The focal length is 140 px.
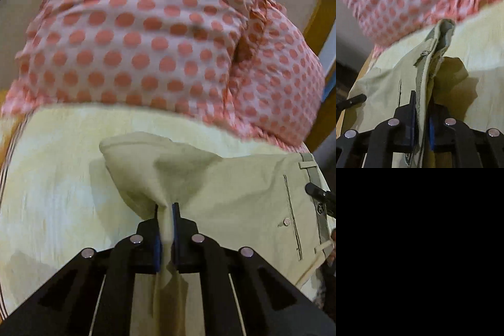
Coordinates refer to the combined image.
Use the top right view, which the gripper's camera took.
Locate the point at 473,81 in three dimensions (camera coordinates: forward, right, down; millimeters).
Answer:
(163, 65, -2)

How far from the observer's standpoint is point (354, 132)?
0.073 meters

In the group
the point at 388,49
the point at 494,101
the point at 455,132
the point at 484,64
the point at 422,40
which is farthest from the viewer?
the point at 388,49

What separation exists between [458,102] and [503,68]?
67 mm

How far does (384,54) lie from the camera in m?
0.508

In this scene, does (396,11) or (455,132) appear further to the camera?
(396,11)

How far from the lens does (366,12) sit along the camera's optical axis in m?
0.406

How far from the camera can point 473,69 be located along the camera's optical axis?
170 mm

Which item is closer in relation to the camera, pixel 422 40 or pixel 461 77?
pixel 461 77

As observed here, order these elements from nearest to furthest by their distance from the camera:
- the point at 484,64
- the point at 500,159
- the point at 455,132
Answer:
the point at 500,159 → the point at 455,132 → the point at 484,64

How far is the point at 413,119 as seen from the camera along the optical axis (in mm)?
89

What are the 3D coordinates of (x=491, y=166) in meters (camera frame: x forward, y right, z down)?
(0.055, 0.035, 0.044)

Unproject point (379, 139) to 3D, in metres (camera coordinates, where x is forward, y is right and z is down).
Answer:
(0.068, -0.021, 0.030)

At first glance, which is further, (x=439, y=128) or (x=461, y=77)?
(x=461, y=77)

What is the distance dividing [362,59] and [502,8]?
1.121m

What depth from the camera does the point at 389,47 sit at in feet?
1.662

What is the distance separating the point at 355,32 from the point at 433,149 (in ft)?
2.884

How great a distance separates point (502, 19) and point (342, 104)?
34.1 centimetres

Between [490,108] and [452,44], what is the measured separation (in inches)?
5.30

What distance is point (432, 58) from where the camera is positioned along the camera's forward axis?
11.0cm

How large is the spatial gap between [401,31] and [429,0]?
0.470 ft

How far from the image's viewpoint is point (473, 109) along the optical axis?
0.478 feet

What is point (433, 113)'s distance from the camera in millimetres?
93
